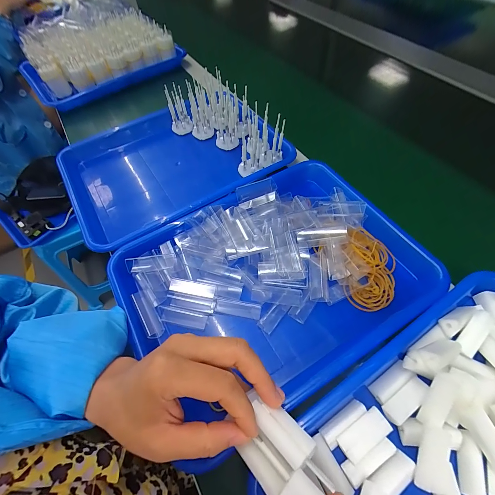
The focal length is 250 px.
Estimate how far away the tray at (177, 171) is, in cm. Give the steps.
Edge pixels: (85, 242), (288, 143)
Physical span ~ 36.6 cm
Span in pixels = sqrt((288 - 85)**2 + (242 - 143)**2) = 226 px
Distance = focal length * physical span / span in pixels = 250 * 36.6 / 226 = 40.5 cm
